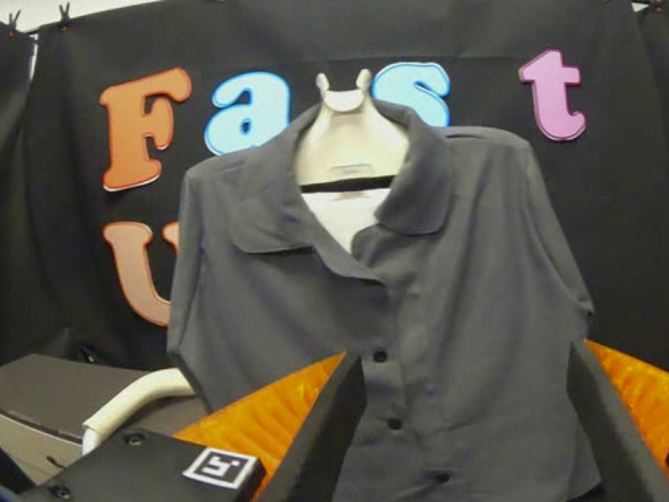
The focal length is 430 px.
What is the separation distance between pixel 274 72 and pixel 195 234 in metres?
0.786

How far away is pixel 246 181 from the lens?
0.456 meters

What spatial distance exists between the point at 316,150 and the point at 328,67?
2.377 feet

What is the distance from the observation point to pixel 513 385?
1.394 ft

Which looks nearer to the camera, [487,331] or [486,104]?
[487,331]

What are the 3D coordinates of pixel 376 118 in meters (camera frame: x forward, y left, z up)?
(0.468, -0.044, 0.172)

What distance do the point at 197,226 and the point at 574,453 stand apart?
53.8cm

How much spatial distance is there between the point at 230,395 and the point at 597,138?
47.20 inches

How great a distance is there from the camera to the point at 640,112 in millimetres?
1016

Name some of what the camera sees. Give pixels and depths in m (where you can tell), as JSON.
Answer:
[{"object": "dark grey button-up shirt", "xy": [412, 322], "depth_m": 0.436}, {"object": "grey box", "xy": [37, 408]}, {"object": "white mannequin torso", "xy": [349, 148], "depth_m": 0.461}]

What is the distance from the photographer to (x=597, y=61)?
1.006 m

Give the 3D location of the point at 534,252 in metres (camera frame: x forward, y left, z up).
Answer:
(0.423, -0.210, -0.008)

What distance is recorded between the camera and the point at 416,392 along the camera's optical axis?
1.445ft

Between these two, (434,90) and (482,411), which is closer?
(482,411)

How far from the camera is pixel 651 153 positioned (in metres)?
1.032

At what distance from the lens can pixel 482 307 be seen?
1.416 ft

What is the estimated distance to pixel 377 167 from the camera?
1.496ft
